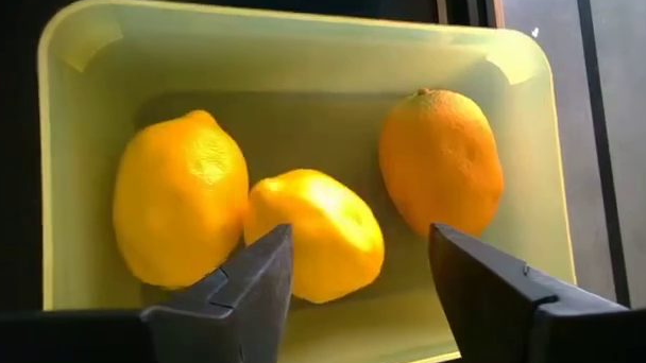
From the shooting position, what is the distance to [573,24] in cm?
130.6

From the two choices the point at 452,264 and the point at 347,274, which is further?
the point at 347,274

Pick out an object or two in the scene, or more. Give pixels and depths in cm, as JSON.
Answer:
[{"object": "yellow basket", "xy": [520, 62], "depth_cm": 15.0}]

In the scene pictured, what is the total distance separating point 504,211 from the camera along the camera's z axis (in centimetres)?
16.5

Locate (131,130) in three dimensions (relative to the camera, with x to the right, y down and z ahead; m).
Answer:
(-0.084, -0.023, 0.153)

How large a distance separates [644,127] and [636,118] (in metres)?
0.052

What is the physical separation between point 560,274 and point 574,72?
149.5 centimetres

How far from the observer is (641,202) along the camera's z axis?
4.288 ft

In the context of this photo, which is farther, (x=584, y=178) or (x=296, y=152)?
(x=584, y=178)

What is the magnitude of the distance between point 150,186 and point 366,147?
0.110 metres

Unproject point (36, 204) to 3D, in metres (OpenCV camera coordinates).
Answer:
(-0.126, 0.010, 0.155)

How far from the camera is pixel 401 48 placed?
144mm

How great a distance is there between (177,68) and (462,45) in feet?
0.398

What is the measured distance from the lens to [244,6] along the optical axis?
18.4cm

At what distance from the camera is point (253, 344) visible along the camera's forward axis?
0.222 ft

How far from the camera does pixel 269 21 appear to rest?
121 millimetres

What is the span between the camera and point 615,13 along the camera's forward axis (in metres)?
1.372

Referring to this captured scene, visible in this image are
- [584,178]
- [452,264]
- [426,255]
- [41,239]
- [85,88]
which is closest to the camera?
[452,264]
